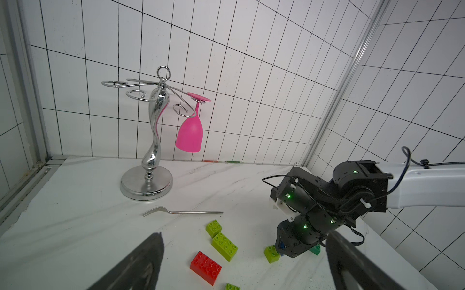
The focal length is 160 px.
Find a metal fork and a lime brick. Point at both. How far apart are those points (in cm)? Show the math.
Metal fork: pixel (160, 208), depth ≈ 45.6 cm
Lime brick: pixel (221, 244), depth ≈ 41.0 cm
Gap in the image plane ≈ 18.9 cm
Depth gap = 45.6 - 41.0 = 4.6 cm
Straight-line distance = sqrt(gap in the image plane^2 + depth gap^2) = sqrt(18.9^2 + 4.6^2) = 19.5 cm
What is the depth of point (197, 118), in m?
0.52
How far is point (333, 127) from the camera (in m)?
0.93
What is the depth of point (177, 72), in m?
0.57
